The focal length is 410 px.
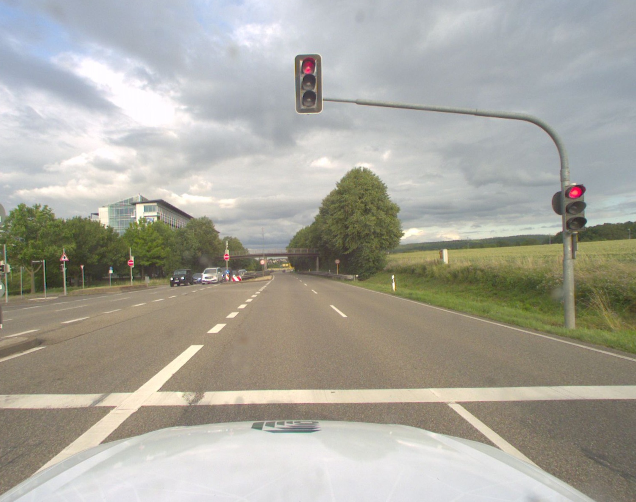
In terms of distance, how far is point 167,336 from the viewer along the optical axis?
9100 millimetres

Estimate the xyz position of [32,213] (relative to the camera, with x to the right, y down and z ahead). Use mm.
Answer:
(-35116, -4531, 47521)

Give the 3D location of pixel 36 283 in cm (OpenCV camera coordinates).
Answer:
(-3873, 445, 5287)

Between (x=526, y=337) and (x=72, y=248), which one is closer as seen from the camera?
(x=526, y=337)

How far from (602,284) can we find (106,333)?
14695 mm

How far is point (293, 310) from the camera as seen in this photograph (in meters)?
14.5

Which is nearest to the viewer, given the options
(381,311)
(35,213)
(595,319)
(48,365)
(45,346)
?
(48,365)

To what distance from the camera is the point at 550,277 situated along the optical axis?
55.0 feet

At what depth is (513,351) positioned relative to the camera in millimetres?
7495

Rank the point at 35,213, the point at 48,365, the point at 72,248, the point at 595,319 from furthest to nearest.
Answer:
the point at 72,248
the point at 35,213
the point at 595,319
the point at 48,365

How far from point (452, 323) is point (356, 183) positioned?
39.5 m

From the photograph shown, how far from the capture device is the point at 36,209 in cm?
4848

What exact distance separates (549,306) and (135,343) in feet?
46.4

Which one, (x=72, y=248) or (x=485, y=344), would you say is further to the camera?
(x=72, y=248)

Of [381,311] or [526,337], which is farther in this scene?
[381,311]

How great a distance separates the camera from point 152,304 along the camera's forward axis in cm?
1901

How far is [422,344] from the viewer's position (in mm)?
8095

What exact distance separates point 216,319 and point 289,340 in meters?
4.56

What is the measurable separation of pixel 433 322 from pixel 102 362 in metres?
8.18

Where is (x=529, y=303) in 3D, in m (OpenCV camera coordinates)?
(8.09, 2.02, 16.66)

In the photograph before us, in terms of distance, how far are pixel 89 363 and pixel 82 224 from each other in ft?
186

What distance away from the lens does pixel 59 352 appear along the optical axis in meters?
7.36

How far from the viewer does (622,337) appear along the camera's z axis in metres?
8.29
